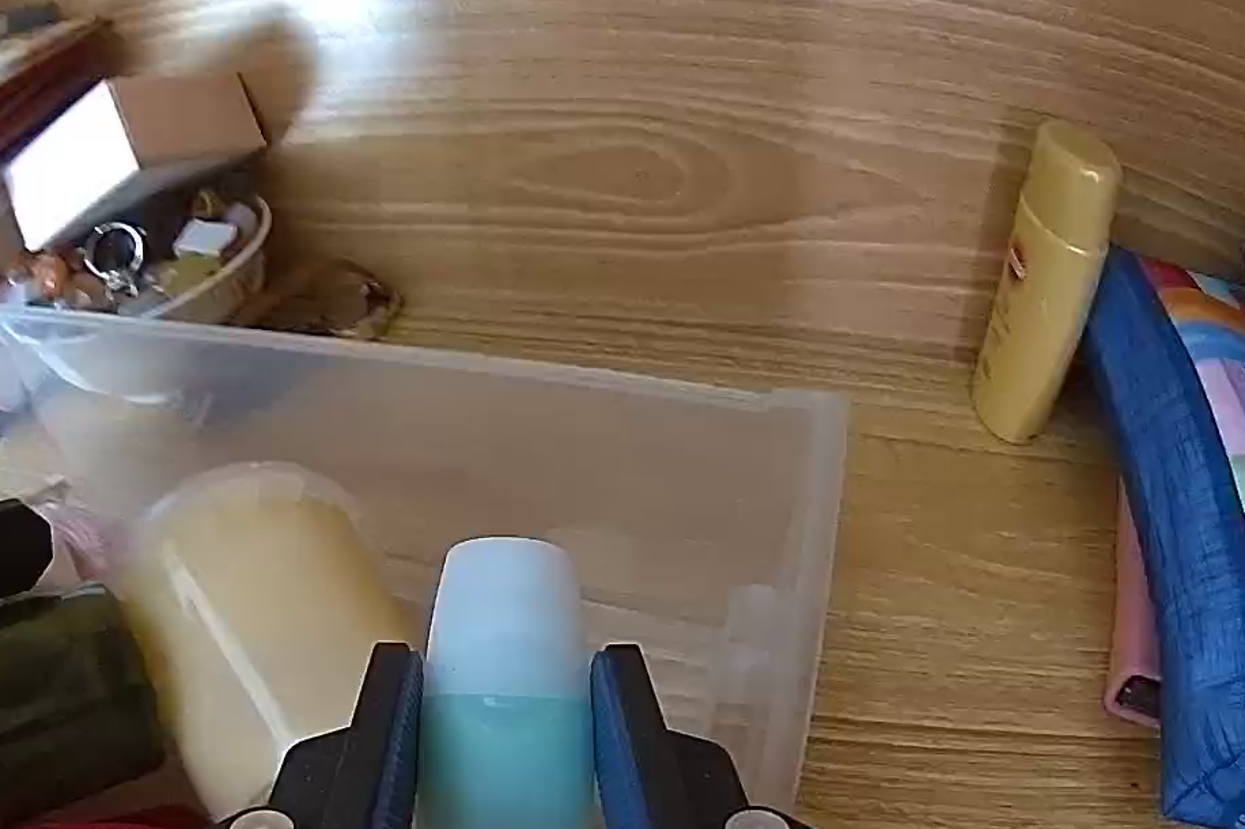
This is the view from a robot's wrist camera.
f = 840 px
The width across the white cap works out to 2.2 centimetres.
A string stretched from the white cap at pixel 507,633 to the small turquoise bottle at pixel 507,719 would measure 1.4 centimetres.
